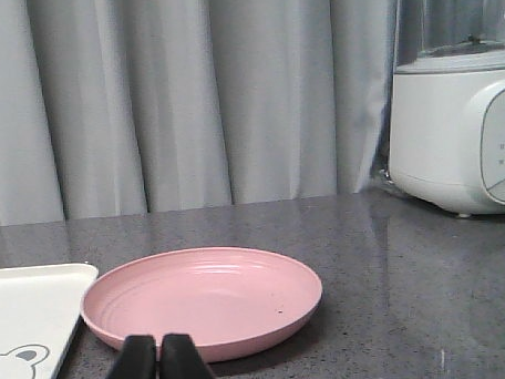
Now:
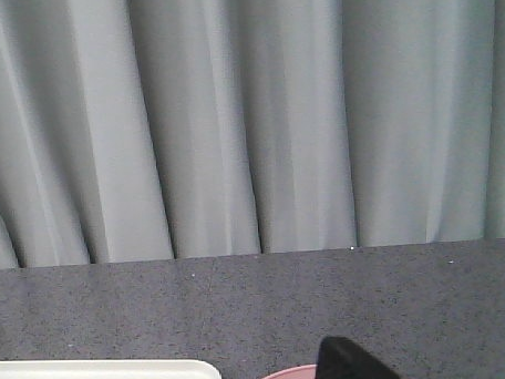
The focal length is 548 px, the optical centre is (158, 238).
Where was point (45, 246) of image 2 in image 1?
out of view
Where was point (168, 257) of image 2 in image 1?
[60, 219]
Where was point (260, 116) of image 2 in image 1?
[144, 83]
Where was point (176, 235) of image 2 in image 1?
[67, 199]
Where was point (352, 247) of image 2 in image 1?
[228, 204]
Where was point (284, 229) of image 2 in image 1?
[167, 193]
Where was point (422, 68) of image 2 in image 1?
[276, 42]
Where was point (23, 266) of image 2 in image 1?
out of view
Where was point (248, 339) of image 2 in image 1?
[128, 258]
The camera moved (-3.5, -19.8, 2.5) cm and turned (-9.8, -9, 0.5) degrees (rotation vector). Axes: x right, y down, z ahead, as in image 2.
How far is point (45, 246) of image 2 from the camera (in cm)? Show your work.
Same point in image 1: out of view, so can't triangulate
Depth by eye: about 85.7 cm
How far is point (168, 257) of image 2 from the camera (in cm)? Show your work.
Same point in image 1: (60, 219)
Lens distortion: small
With the camera's turn undone = (60, 219) rotated by (9.8, 9, -0.5) degrees = (146, 125)
Disparity in y = 125 - 257 = -132 px
Pixels from centre = 125 - 238 = -113 px
Depth = (focal length * move down - pixels from centre * move ahead) / disparity = (548 * (-19.8) - (-113) * 2.5) / (-132) = (-10850.4 - (-282.5)) / (-132) = -10567.9 / (-132) = 80.1 cm
